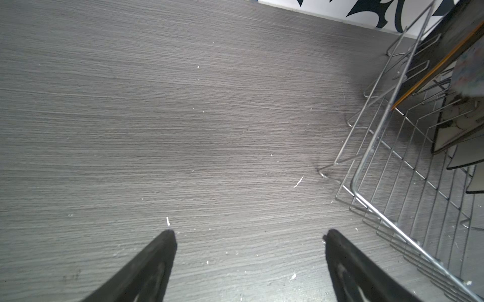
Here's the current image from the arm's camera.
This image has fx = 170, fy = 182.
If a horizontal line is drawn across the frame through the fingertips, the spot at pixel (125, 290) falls below it.
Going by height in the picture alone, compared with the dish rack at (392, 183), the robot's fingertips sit lower.
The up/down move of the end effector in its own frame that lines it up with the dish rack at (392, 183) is 10.3 centimeters down.
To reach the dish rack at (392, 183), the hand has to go right.
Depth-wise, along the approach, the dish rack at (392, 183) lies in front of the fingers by 17.3 centimeters.
